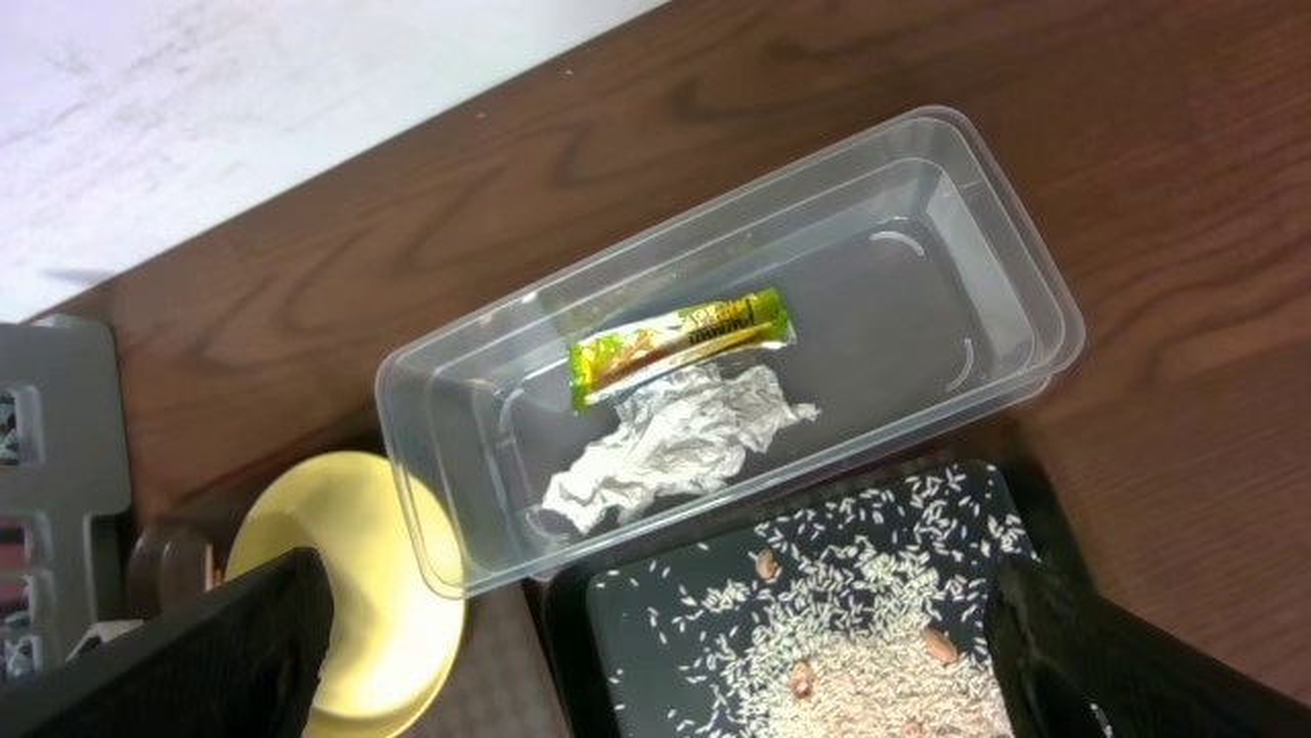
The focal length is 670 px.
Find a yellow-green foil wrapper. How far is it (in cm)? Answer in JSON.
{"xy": [636, 351], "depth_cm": 39.4}
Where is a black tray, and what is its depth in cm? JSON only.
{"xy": [640, 654], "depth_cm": 39.0}
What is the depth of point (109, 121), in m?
0.422
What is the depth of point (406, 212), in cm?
49.4
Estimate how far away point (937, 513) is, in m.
0.360
